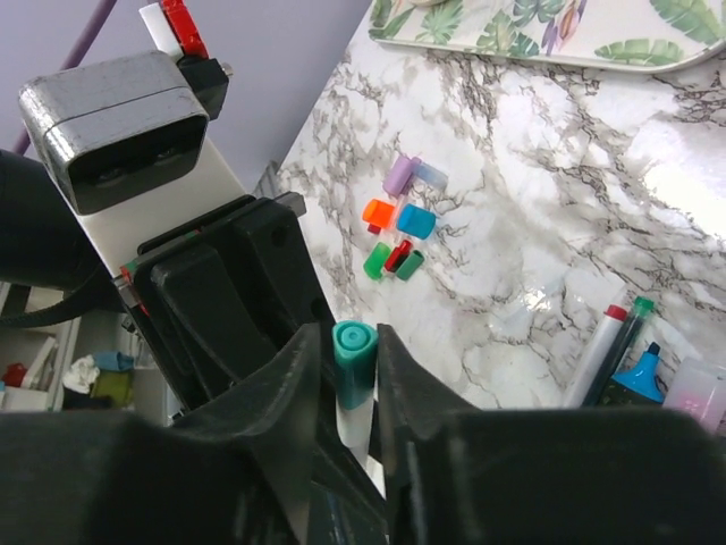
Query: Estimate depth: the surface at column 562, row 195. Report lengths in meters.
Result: around 0.312 m
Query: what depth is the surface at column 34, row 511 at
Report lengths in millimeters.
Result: around 30 mm
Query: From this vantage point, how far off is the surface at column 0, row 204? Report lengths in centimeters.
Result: around 17.0 cm
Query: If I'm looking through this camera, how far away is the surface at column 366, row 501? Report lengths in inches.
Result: around 6.5 in
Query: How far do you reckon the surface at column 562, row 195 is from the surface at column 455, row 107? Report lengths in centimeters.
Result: around 16.3 cm
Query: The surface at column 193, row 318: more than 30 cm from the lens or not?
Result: no
